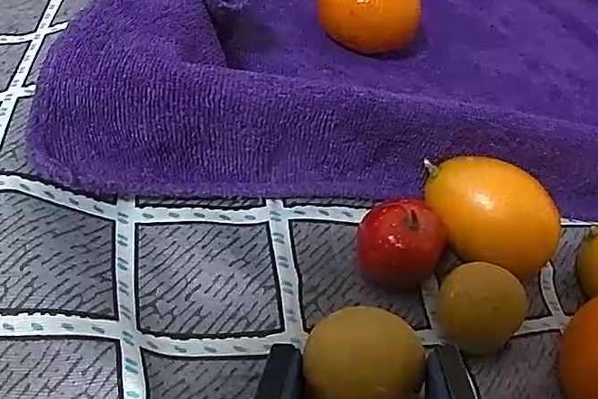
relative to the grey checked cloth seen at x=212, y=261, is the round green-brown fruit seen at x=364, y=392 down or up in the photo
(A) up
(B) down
(B) down

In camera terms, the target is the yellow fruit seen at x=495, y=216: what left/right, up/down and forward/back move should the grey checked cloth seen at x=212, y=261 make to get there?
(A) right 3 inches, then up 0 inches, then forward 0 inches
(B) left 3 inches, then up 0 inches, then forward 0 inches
(A) right 3 inches, then up 0 inches, then forward 0 inches

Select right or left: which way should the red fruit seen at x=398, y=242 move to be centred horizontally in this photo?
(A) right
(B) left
(B) left

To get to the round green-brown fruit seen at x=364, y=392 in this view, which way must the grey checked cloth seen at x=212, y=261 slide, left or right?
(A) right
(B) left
(A) right

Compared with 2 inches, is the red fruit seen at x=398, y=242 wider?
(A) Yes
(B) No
(B) No

